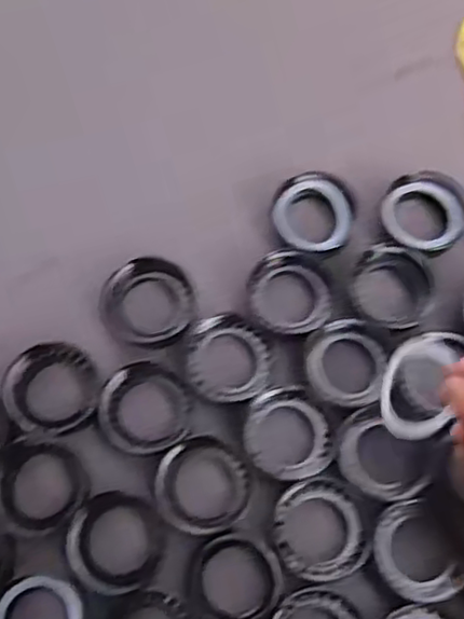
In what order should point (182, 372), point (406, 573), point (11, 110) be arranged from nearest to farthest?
1. point (406, 573)
2. point (182, 372)
3. point (11, 110)

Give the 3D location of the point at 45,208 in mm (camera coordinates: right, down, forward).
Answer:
(-211, -114, 838)

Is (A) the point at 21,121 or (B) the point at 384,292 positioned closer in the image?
(B) the point at 384,292

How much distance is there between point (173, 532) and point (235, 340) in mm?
148

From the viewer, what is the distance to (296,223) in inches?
23.39

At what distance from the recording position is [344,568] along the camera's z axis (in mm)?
503

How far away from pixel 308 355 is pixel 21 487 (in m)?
0.229

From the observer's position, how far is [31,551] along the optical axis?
500mm

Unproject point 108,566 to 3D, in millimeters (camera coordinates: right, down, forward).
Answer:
(-85, 178, 501)

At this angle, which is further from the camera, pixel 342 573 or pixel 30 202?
pixel 30 202

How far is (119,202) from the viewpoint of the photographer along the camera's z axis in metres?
0.885

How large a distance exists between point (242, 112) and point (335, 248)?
0.388 m

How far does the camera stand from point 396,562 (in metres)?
0.497

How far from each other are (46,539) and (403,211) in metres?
0.376

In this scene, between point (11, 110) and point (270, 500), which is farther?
point (11, 110)

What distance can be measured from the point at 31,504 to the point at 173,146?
20.24 inches

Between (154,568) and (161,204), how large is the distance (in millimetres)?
502

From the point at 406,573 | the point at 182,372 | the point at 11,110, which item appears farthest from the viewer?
the point at 11,110

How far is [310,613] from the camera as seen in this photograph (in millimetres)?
490

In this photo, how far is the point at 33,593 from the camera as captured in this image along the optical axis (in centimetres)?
49.4

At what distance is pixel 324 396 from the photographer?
53.5 cm

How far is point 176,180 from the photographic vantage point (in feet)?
2.965

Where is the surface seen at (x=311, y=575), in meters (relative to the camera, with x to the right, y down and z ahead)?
(0.055, 0.184, 0.498)
